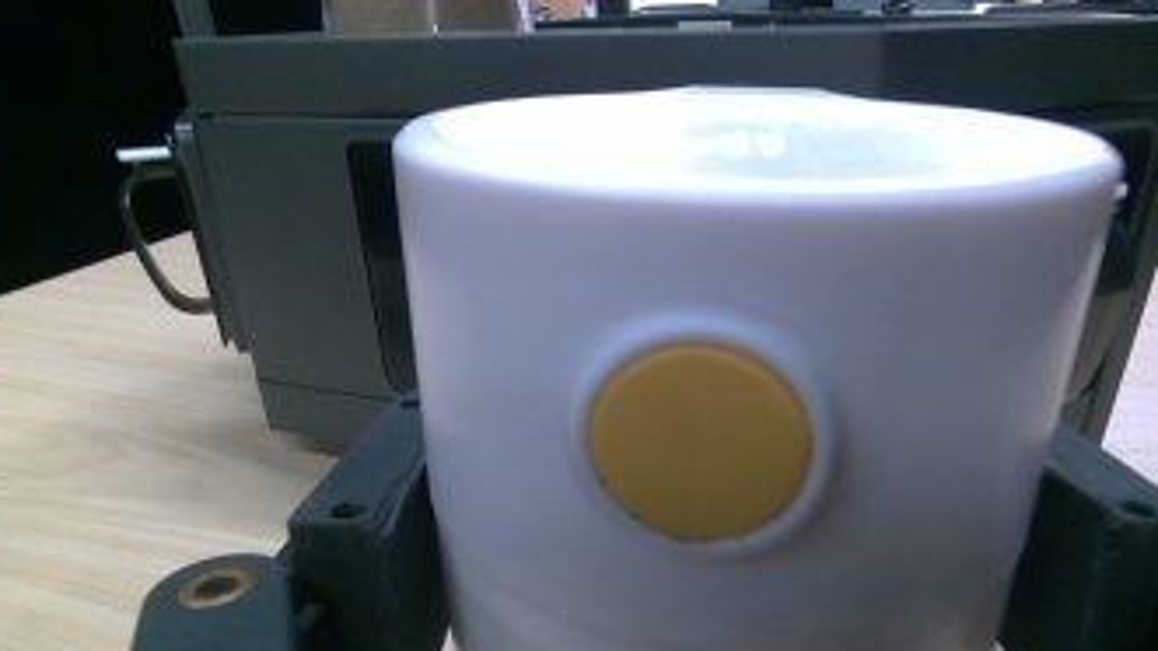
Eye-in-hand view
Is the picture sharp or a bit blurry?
A bit blurry
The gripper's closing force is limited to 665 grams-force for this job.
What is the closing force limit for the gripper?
665 grams-force
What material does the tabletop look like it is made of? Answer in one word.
Wood
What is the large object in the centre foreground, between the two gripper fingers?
It is a white cup with a yellow circle on its side.
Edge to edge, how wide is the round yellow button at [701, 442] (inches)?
roughly 0.6in
